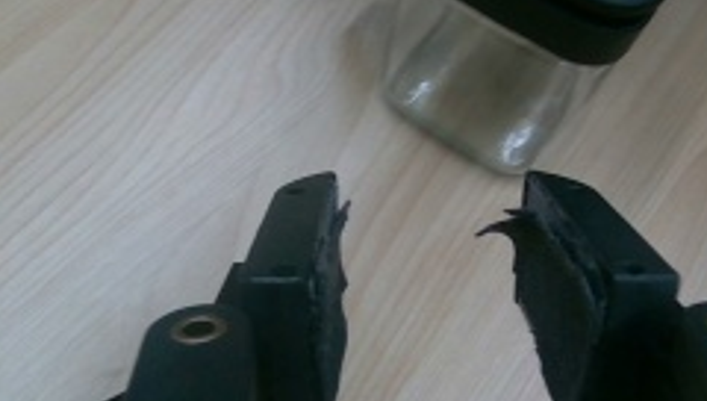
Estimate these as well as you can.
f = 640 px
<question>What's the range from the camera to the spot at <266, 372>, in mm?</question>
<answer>82 millimeters</answer>
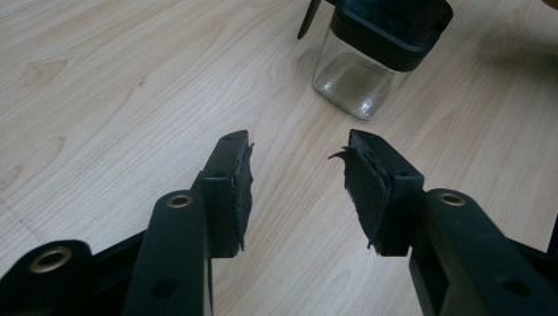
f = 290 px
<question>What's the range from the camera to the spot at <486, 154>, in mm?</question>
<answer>275 millimeters</answer>
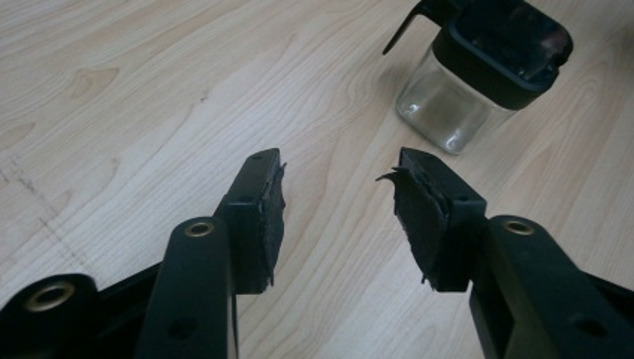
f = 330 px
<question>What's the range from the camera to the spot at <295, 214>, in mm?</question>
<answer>226 millimeters</answer>
